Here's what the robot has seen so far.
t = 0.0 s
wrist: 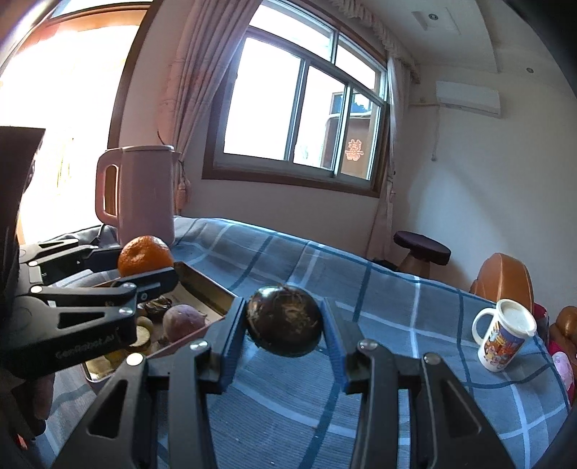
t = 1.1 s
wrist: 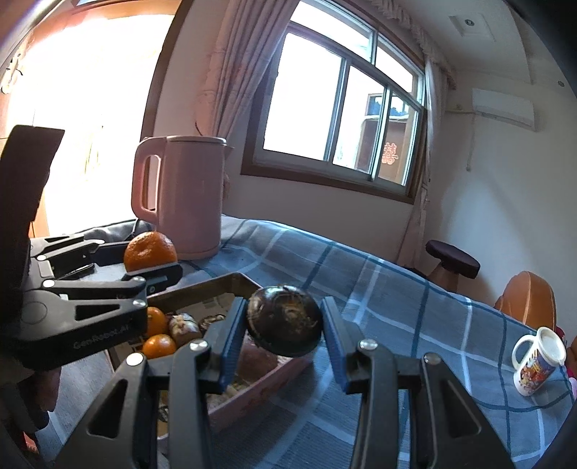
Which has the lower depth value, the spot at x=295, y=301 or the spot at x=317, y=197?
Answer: spot at x=295, y=301
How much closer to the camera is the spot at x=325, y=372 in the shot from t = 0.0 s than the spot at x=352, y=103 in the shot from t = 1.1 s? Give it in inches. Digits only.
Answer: 44.9
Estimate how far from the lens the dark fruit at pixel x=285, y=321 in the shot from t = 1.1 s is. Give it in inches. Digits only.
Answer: 4.0
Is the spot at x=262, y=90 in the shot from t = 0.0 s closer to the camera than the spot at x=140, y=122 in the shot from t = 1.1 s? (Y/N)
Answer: N
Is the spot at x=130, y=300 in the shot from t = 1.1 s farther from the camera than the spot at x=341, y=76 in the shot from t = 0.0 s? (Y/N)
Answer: N
